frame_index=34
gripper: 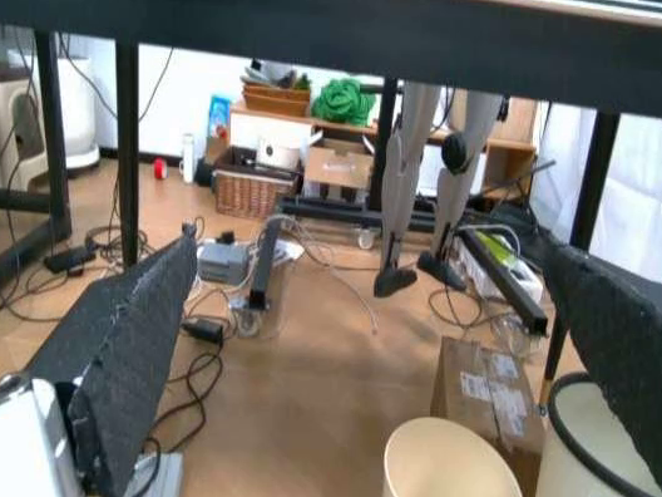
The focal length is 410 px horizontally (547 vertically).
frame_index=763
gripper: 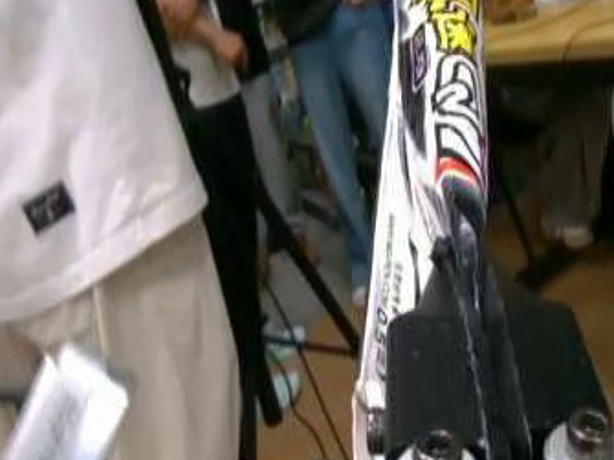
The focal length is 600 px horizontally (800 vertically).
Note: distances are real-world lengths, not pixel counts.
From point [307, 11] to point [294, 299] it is 1.00 m.
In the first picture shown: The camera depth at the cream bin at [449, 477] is 0.78 m.
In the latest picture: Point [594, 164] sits 1.90 m from the camera.
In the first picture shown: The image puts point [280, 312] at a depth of 1.52 m.
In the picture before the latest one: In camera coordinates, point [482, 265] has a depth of 1.80 m.
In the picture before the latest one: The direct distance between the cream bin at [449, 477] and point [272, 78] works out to 1.95 m.
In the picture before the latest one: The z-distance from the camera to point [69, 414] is 0.07 m.
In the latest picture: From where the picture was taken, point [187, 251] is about 0.82 m away.
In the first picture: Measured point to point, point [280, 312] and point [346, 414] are 0.46 m apart.
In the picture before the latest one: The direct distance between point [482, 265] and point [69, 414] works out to 1.87 m.
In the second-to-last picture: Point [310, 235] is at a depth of 2.11 m.
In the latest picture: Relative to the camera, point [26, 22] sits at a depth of 0.77 m.
